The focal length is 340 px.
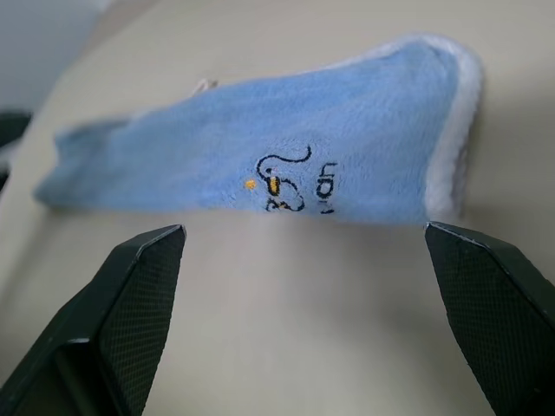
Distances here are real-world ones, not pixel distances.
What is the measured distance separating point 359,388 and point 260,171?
115 millimetres

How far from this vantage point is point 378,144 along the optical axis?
15.2 cm

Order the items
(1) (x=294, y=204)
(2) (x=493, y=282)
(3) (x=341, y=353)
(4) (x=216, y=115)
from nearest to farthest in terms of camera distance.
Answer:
(2) (x=493, y=282)
(3) (x=341, y=353)
(1) (x=294, y=204)
(4) (x=216, y=115)

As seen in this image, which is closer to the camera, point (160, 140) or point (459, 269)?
point (459, 269)

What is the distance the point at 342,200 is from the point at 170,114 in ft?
0.602

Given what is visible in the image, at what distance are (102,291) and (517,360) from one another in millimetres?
78

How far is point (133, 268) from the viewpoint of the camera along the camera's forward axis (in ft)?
0.223

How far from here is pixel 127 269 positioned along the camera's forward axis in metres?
0.067

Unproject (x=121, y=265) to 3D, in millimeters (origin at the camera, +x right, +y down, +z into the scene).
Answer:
(-31, 12, 69)

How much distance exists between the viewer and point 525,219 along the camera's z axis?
0.375 feet

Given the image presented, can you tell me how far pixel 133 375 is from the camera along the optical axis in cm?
6.6

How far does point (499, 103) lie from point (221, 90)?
0.169 m

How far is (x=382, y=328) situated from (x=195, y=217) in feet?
0.450

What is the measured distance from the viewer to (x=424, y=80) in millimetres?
155

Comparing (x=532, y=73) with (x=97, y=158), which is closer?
(x=532, y=73)

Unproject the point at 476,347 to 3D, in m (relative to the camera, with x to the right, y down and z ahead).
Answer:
(0.046, 0.031, 0.076)

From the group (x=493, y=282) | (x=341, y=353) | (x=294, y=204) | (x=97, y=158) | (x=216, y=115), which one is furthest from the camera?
(x=97, y=158)

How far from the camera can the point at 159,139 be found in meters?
0.284

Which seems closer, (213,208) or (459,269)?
(459,269)

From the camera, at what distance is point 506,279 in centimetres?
6.6

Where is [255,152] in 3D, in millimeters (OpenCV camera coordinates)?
(-10, -32, 199)

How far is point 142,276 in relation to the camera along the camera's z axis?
0.071 metres

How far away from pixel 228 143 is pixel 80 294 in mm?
170
